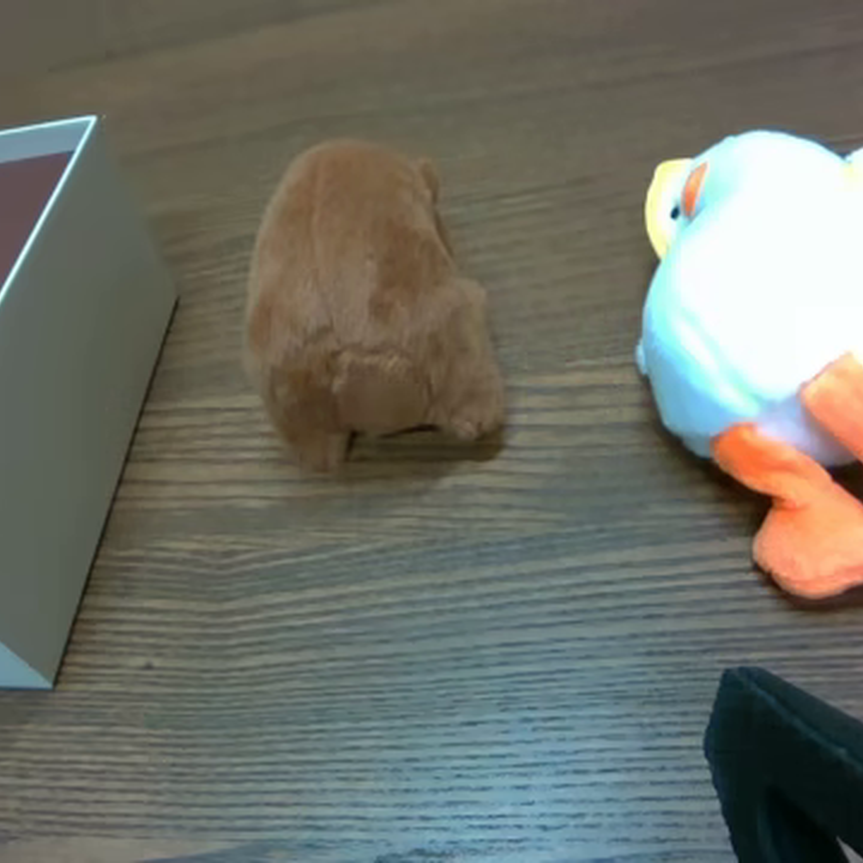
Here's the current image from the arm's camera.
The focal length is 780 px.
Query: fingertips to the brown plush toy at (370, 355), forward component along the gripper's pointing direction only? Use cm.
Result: 14.9 cm or so.
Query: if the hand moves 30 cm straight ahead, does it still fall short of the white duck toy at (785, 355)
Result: no
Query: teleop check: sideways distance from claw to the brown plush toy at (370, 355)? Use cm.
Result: Maybe 1.1 cm to the right.
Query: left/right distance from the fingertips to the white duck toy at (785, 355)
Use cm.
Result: Should be 12.2 cm to the right.
